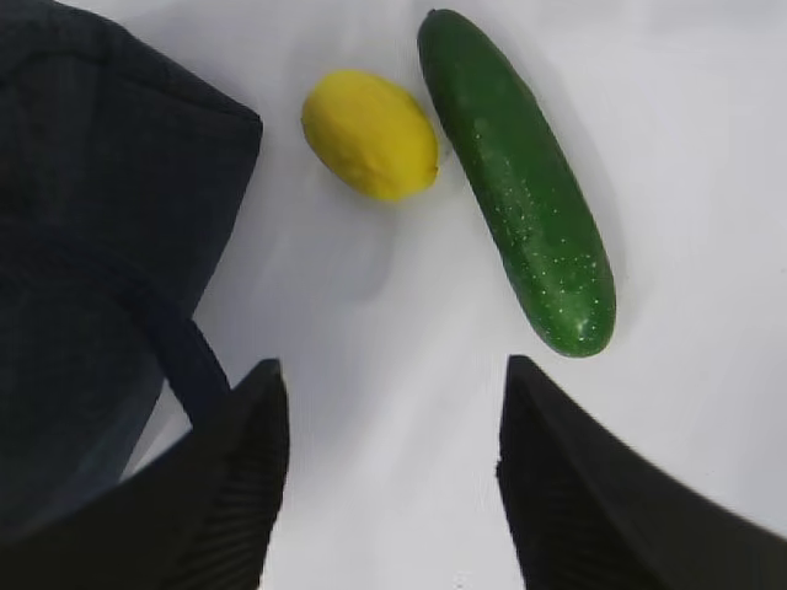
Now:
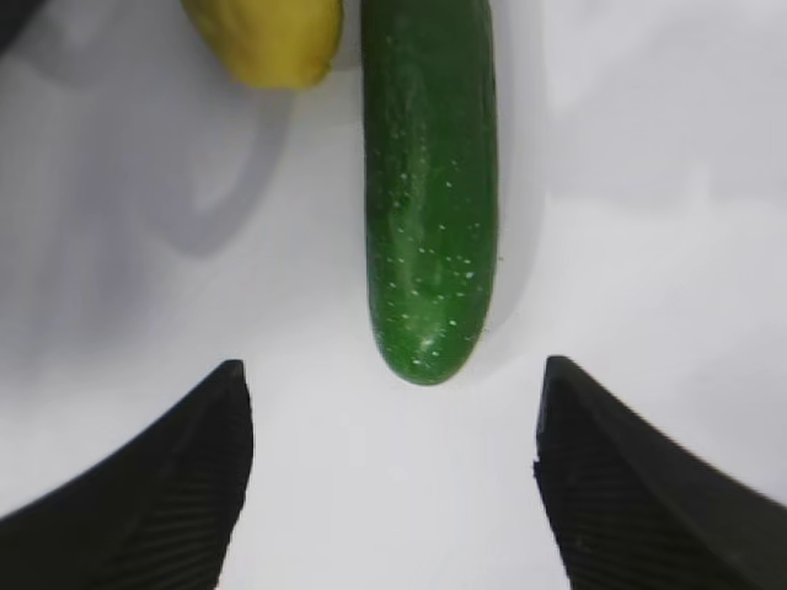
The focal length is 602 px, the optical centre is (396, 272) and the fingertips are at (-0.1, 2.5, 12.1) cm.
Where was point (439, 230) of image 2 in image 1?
[562, 243]
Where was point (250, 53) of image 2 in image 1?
[390, 179]
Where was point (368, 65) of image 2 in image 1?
[466, 160]
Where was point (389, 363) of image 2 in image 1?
[559, 348]
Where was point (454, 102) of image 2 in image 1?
[535, 157]
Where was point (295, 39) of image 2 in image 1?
[417, 160]
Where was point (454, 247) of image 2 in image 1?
[576, 250]
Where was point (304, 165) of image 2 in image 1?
[440, 242]
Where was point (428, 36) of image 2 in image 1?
[502, 123]
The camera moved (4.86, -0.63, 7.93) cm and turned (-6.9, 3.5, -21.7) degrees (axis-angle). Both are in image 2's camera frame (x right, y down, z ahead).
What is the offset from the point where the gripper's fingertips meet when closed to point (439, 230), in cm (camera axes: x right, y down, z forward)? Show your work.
Same point in image 1: (562, 243)
Lens distortion: small
With the camera's turn undone = (562, 243) rotated by (6.9, -3.5, 21.7) degrees = (537, 229)
Disparity in x = 537 - 439 = 98 px
Pixels from centre = 537 - 396 = 141 px
Depth = (focal length * move right - pixels from centre * move ahead) / disparity = (602 * 4.86 - 141 * 7.93) / 98 = (2925.72 - 1118.13) / 98 = 1807.59 / 98 = 18.4 cm
Right of the camera = (x - centre x) * depth / focal length = (439 - 396) * 18.4 / 602 = 1.3 cm
Down from the camera = (y - centre y) * depth / focal length = (230 - 272) * 18.4 / 602 = -1.3 cm
Offset = (right, down, depth) - fingertips = (1.3, -1.3, 18.4) - (-0.1, 2.5, 12.1) = (1.4, -3.8, 6.3) cm
Between the fingers? no
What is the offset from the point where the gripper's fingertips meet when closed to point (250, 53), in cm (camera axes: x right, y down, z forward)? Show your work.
Same point in image 1: (390, 179)
Lens distortion: small
With the camera's turn undone = (390, 179) rotated by (6.9, -3.5, 21.7) degrees = (403, 102)
Disparity in x = 403 - 250 = 153 px
Pixels from centre = 403 - 396 = 7 px
Depth = (focal length * move right - pixels from centre * move ahead) / disparity = (602 * 4.86 - 7 * 7.93) / 153 = (2925.72 - 55.51) / 153 = 2870.21 / 153 = 18.8 cm
Right of the camera = (x - centre x) * depth / focal length = (250 - 396) * 18.8 / 602 = -4.6 cm
Down from the camera = (y - centre y) * depth / focal length = (53 - 272) * 18.8 / 602 = -6.8 cm
Offset = (right, down, depth) - fingertips = (-4.6, -6.8, 18.8) - (-0.1, 2.5, 12.1) = (-4.5, -9.3, 6.7) cm
Between the fingers? no
